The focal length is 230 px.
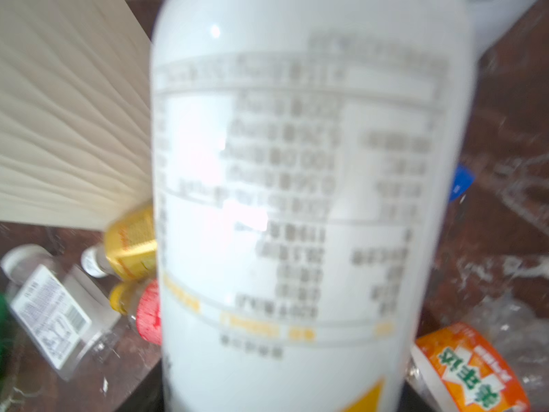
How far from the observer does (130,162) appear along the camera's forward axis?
214 mm

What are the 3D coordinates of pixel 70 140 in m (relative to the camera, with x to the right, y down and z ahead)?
(-0.145, -0.044, 0.162)

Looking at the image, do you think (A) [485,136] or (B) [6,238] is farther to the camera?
(B) [6,238]

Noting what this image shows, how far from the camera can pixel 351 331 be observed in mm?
48

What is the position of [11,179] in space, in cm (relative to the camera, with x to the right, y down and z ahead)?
(-17.6, -1.7, 15.1)

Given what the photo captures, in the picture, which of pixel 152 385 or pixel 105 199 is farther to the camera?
pixel 105 199

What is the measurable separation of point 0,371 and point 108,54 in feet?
1.245

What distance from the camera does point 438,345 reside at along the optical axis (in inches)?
6.79

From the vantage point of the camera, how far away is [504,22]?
0.173 m

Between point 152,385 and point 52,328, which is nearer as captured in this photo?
point 152,385

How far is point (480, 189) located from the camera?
23.4cm

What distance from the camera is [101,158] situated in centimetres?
18.8

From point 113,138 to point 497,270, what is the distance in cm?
35.4

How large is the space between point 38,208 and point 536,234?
435mm

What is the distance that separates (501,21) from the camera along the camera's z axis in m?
0.169

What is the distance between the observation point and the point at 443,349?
0.168 meters

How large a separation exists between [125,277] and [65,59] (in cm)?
17.4

